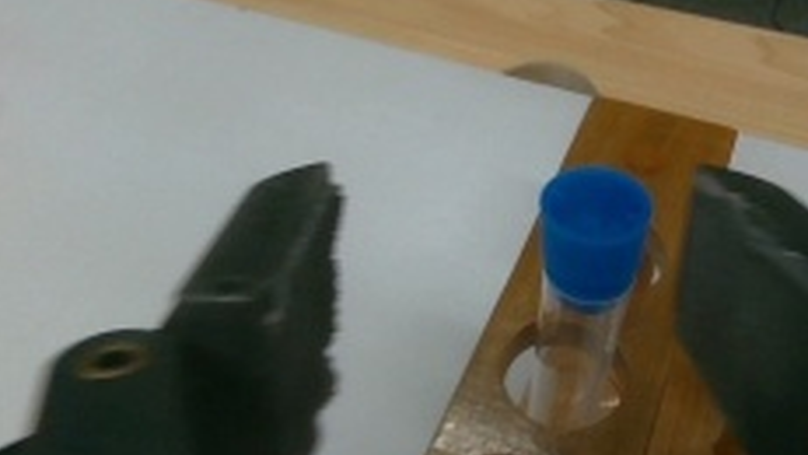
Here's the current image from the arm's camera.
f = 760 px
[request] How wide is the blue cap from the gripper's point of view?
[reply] roughly 0.6 inches
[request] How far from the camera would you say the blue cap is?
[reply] roughly 4.5 inches
